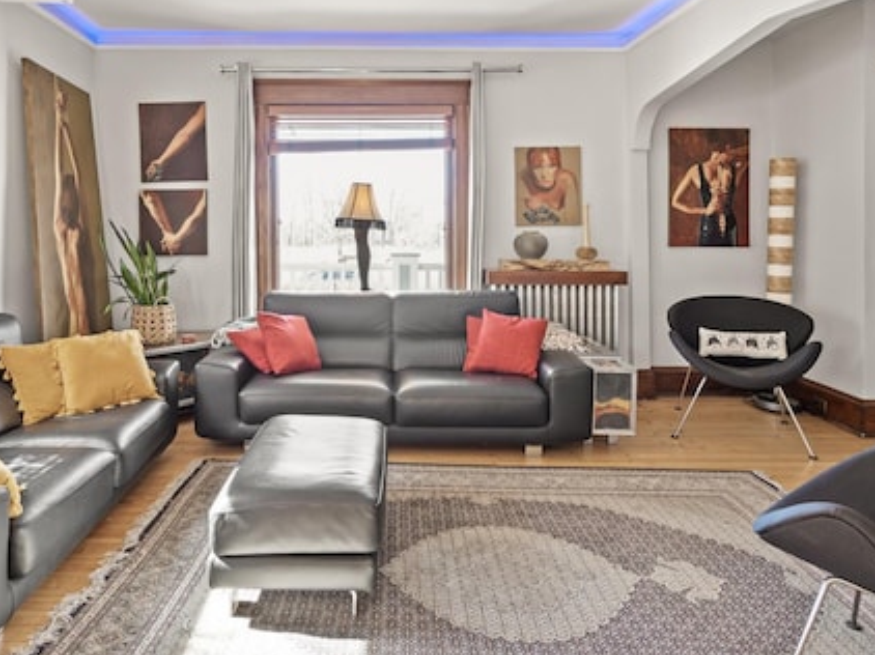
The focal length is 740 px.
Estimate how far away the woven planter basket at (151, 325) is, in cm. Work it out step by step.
Edges: (130, 324), (177, 324)
Real size: about 30.3 cm
Size in the image = 177 - 130 = 47 px
Depth = focal length * real size / size in the image = 740 * 30.3 / 47 = 477.1 cm
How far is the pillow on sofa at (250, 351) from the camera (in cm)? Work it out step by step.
Edges: (230, 329), (270, 373)
Real size: about 34.6 cm
Size in the image = sqrt((270 - 230)^2 + (373 - 329)^2) = 59 px
Depth = focal length * real size / size in the image = 740 * 34.6 / 59 = 434.0 cm
